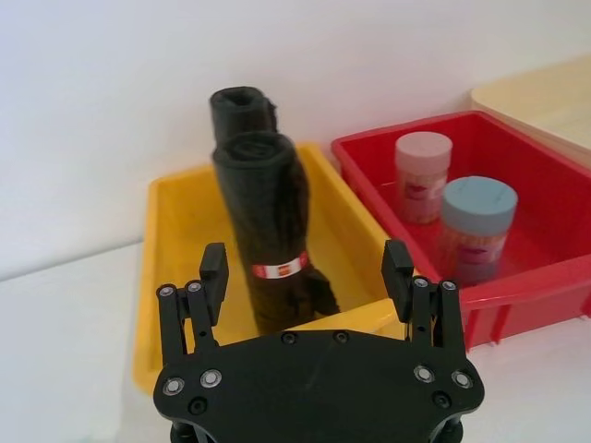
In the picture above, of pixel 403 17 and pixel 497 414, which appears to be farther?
pixel 403 17

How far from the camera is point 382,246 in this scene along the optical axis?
261 millimetres

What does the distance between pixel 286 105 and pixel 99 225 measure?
0.241m

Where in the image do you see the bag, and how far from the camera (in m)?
[264,203], 0.190 m

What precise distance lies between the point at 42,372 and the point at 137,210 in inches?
6.82

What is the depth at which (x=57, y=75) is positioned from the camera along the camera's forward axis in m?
0.302

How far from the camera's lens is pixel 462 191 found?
274mm

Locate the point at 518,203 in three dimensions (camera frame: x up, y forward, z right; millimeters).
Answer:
(20, 373, 231)

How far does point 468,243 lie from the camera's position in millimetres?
270

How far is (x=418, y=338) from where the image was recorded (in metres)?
0.129

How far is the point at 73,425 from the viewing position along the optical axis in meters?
0.257

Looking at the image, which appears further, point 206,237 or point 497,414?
point 206,237

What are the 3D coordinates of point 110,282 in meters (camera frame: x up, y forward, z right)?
(-0.061, 0.366, -0.187)

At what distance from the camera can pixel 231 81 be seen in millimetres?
359

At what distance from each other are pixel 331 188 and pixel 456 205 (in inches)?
4.58

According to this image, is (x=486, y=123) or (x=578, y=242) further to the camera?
(x=486, y=123)

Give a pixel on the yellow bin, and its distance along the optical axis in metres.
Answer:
(162,267), 0.301 metres

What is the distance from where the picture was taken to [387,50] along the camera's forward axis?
1.304 ft

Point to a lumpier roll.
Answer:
[242, 103]

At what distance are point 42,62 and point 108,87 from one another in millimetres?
49
